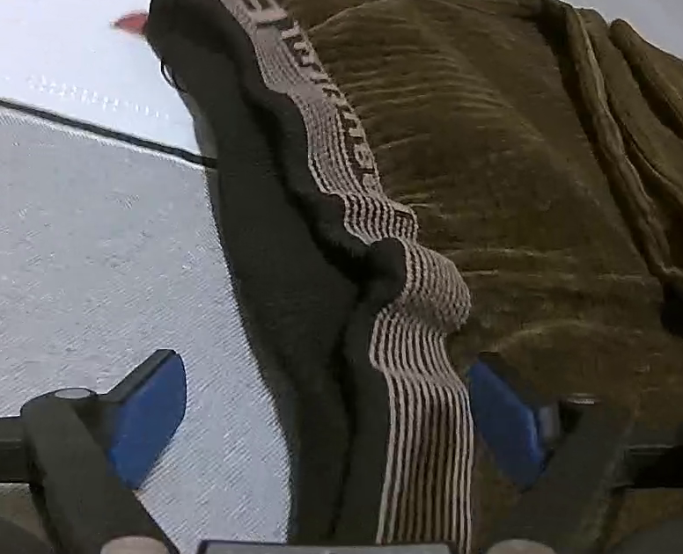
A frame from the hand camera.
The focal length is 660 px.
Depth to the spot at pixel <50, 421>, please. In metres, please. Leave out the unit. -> 0.092
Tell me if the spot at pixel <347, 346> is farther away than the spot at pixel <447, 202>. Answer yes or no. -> No
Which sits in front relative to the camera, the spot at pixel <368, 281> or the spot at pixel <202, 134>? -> spot at pixel <368, 281>
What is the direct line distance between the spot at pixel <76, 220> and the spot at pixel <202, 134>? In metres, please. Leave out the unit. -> 0.065
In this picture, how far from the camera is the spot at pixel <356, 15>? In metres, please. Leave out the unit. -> 0.272
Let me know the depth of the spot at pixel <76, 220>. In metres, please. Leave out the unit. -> 0.189
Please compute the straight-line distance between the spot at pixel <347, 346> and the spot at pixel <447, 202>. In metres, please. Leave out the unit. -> 0.093
